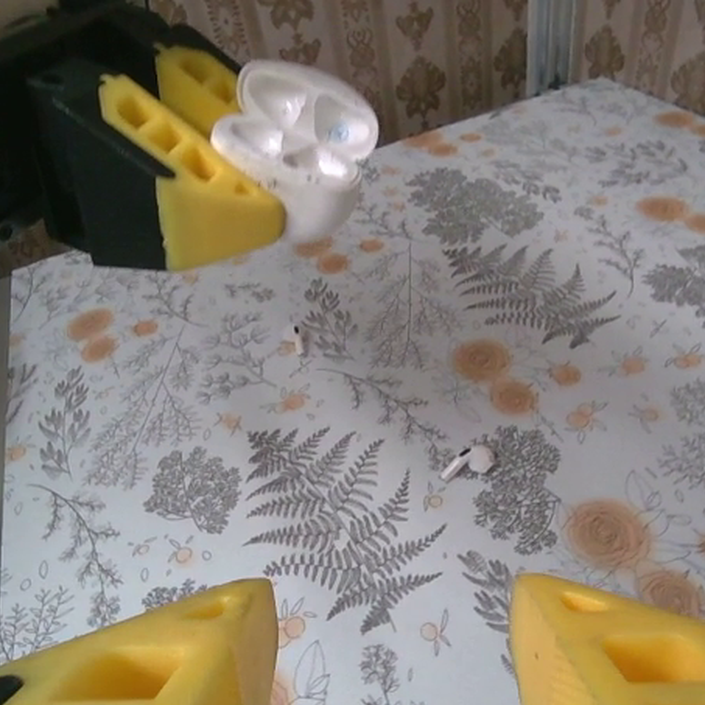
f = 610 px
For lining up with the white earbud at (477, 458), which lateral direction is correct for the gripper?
Right
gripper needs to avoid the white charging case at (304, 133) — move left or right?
Right
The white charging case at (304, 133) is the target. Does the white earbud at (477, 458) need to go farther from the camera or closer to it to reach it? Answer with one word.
Closer
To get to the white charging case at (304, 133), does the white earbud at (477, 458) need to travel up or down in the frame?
Up
